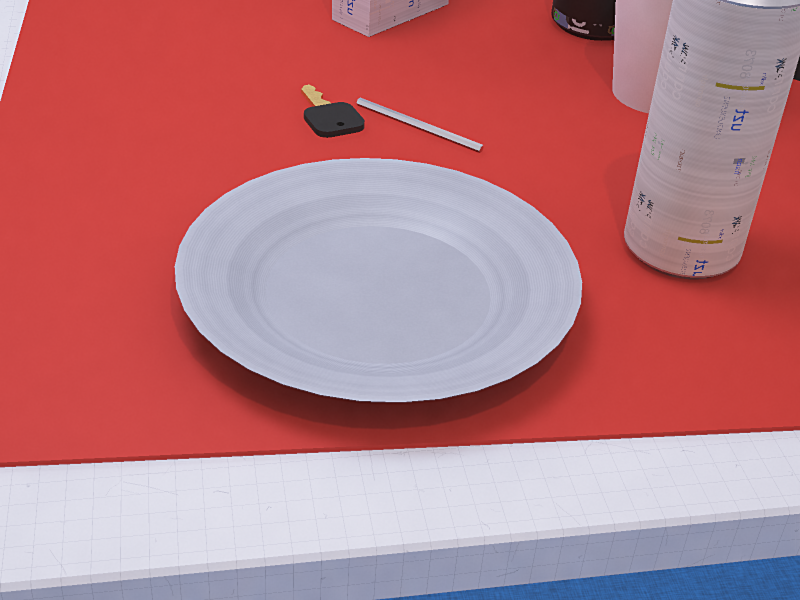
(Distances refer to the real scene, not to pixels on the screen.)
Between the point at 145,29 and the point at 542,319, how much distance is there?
33.7 centimetres

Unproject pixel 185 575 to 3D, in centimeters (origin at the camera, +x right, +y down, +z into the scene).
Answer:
(-7.0, 9.0, 39.0)

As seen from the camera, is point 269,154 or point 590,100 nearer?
point 269,154

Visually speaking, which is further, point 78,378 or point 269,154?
point 269,154

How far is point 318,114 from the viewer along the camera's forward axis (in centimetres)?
61.6

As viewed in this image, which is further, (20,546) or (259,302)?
(259,302)

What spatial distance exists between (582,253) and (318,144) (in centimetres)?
14.9

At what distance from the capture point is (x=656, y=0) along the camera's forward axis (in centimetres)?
60.0

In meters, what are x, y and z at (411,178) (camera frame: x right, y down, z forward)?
(0.005, -0.056, 0.551)

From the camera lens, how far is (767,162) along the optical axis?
500 millimetres

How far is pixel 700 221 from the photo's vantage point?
50.3 cm

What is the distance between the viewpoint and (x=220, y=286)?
0.48 meters

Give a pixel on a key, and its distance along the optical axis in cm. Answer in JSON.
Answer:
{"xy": [330, 115], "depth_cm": 61.6}

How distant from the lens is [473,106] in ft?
2.10

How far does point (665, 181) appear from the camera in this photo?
50.1cm

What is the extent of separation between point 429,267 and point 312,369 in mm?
92

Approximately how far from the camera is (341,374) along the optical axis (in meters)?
0.45

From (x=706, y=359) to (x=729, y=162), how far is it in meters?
0.08
